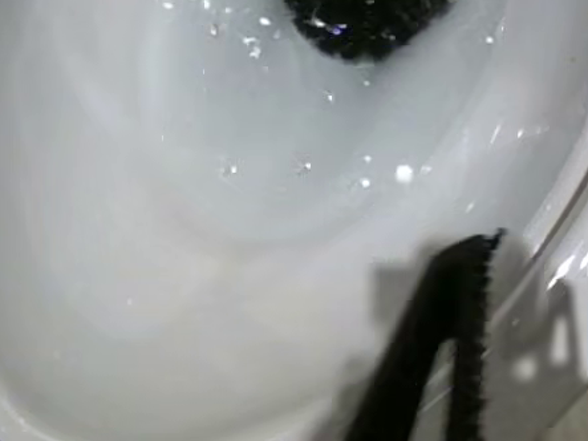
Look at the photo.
### Which is farther away in this picture, the spot at 69,0 or the spot at 584,164?
The spot at 69,0.

### What's the as-the-crow-flies distance from the spot at 254,249 to the spot at 580,440? Use millimeters.
Approx. 405 millimetres.

### hey which is further back, the spot at 580,440 or the spot at 462,12
The spot at 580,440.

### Is the spot at 514,64 out past 800 millimetres from the camera? (Y/N)
N.

### Camera distance of the spot at 254,249? Use millimeters.
Approx. 468 millimetres.

### Range to the spot at 69,316? Use millimeters.
Approx. 433 millimetres.

### how far is the spot at 584,164 from the spot at 514,64 in real life
Use millimeters.
Approx. 87 millimetres.

